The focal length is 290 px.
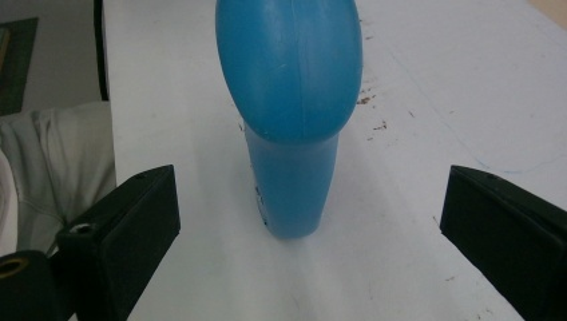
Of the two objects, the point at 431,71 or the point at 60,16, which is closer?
the point at 431,71

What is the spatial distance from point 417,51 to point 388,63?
40 mm

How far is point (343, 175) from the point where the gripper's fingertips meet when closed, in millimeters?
143

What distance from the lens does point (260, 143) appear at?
0.115 m

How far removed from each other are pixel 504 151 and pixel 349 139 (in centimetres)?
13.7

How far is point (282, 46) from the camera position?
0.290 ft

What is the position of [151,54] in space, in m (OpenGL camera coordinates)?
(-0.148, 0.120, -0.326)

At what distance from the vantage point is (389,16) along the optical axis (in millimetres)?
349

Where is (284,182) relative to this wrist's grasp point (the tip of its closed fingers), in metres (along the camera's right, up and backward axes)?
(-0.008, -0.004, -0.026)

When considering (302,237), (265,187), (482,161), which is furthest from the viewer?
(482,161)

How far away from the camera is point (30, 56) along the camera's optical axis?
1275mm

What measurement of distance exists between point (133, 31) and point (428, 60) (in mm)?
342

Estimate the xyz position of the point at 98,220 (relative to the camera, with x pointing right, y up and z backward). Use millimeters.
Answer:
(-41, -13, -63)

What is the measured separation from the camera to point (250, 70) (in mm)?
92

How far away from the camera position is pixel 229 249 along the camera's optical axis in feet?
0.727

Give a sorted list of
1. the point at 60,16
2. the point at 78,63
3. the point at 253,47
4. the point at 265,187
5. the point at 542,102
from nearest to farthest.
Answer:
the point at 253,47, the point at 265,187, the point at 542,102, the point at 78,63, the point at 60,16

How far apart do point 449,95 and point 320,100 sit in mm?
252

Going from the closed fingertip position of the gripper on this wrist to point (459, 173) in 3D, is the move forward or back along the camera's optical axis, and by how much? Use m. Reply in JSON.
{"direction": "back", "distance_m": 0.026}

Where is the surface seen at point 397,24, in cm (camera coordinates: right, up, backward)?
(13.5, 16.0, -34.1)

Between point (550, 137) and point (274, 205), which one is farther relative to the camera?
point (550, 137)

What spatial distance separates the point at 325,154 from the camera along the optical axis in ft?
0.412

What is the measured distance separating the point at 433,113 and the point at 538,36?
7.00 inches

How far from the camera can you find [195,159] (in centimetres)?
26.0

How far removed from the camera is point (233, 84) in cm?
9.8

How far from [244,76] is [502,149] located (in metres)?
0.265

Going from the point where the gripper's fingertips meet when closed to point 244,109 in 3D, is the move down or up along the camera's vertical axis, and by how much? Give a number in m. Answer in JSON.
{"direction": "up", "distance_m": 0.024}

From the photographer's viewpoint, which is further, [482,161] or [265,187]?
[482,161]
